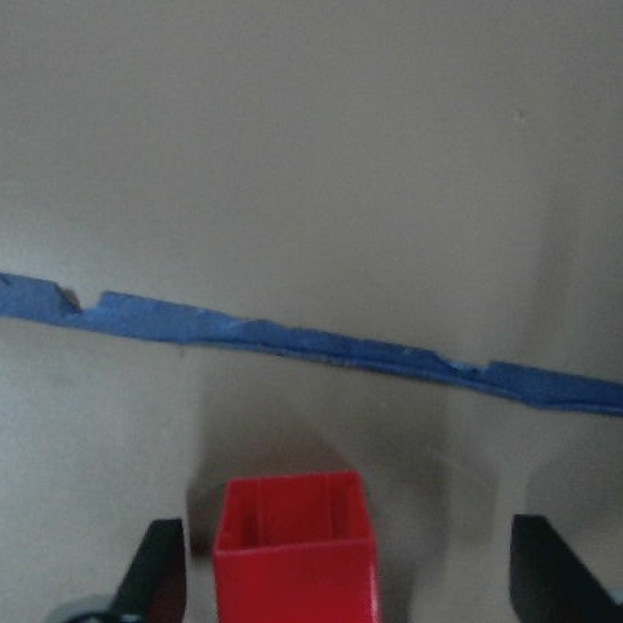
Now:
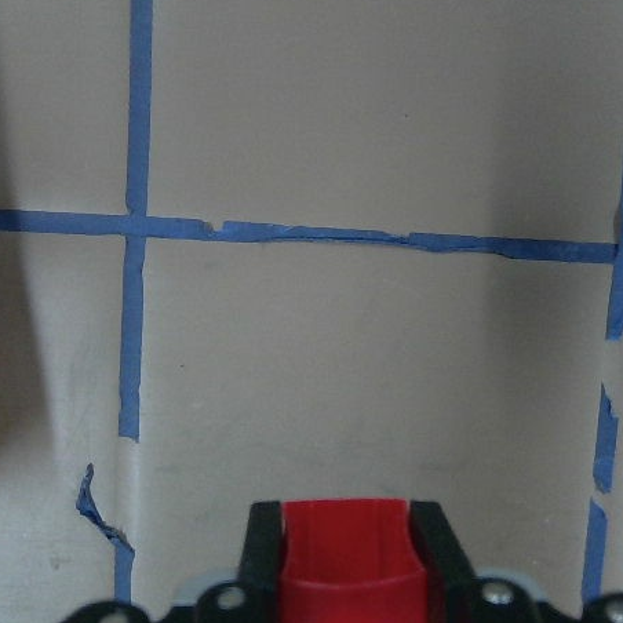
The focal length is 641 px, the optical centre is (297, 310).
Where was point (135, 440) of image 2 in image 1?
out of view
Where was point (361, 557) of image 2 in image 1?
moved
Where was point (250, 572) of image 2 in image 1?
on the gripper
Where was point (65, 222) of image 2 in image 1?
out of view
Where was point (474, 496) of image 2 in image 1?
out of view
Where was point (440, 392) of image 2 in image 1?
out of view
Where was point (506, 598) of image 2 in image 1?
on the gripper
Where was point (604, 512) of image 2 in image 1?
out of view
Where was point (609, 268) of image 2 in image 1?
out of view
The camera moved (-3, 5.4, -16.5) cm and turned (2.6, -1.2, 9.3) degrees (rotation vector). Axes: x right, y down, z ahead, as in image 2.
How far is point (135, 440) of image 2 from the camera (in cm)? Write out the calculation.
Match in image 1: out of view, so can't triangulate
Depth by eye: about 32.1 cm
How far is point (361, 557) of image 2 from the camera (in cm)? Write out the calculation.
Match in image 1: it moved, so can't triangulate
Depth by eye: about 13.5 cm
